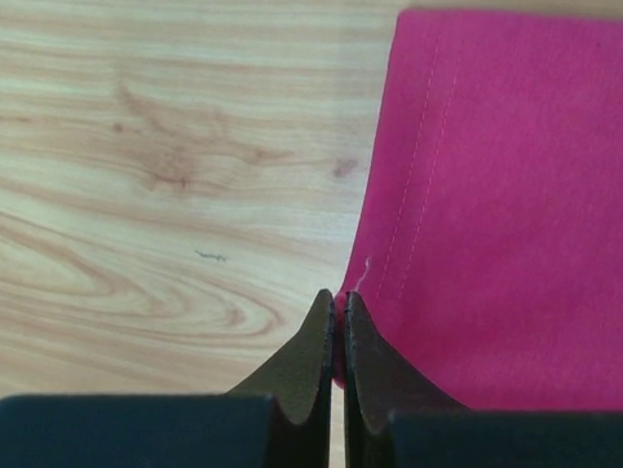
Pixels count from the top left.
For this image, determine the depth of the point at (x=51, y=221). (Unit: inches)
Approximately 9 in.

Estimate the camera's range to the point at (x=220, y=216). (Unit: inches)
8 in or so.

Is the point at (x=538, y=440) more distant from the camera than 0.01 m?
yes

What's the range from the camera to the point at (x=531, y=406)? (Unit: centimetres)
Its depth is about 18 cm.

